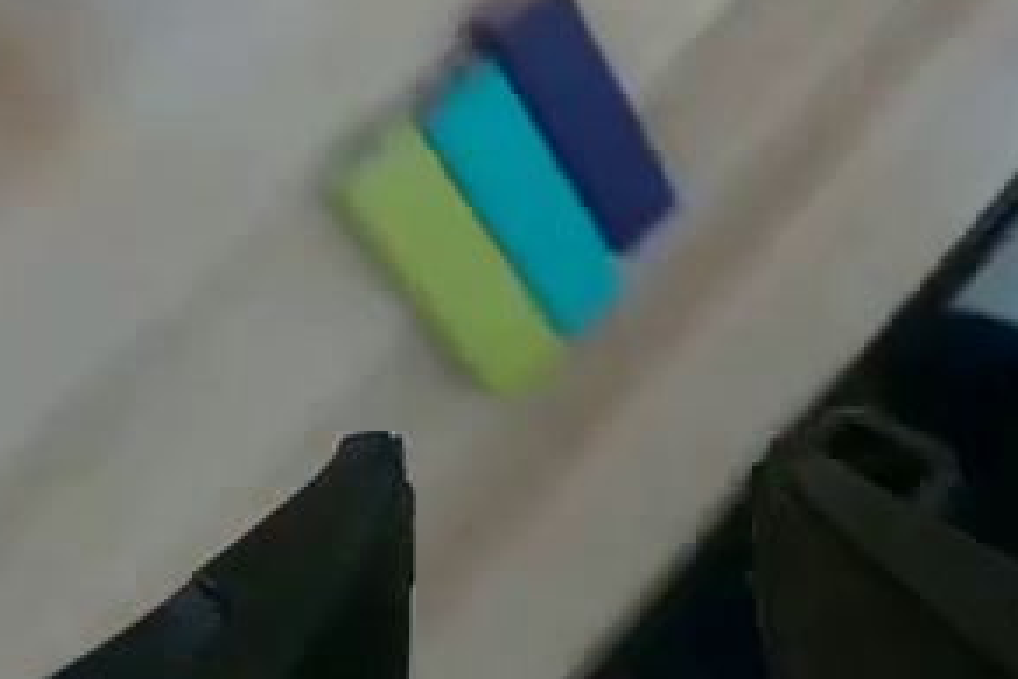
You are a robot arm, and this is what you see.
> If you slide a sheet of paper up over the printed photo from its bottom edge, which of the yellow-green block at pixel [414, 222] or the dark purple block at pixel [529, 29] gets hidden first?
The yellow-green block
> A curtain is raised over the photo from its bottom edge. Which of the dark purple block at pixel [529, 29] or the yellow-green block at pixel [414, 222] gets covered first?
The yellow-green block
